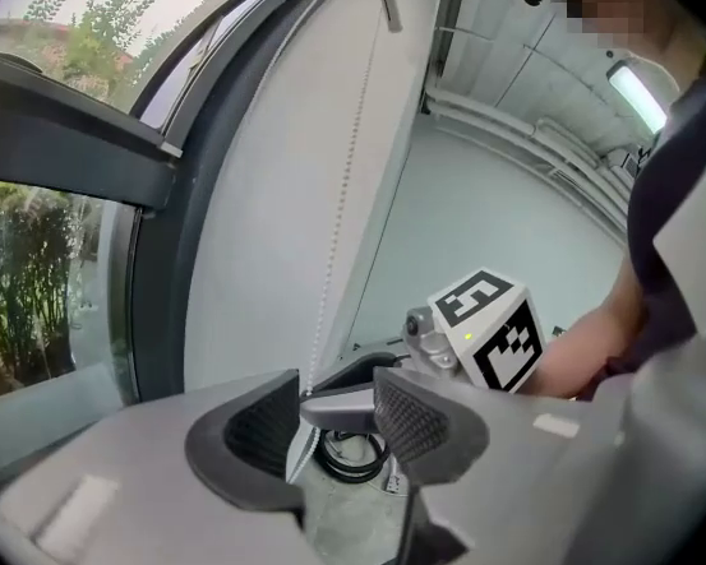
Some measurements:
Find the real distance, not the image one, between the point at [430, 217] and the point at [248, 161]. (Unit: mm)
approx. 1751 mm
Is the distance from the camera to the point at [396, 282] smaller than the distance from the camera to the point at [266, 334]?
no
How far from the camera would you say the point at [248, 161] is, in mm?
approx. 213 mm
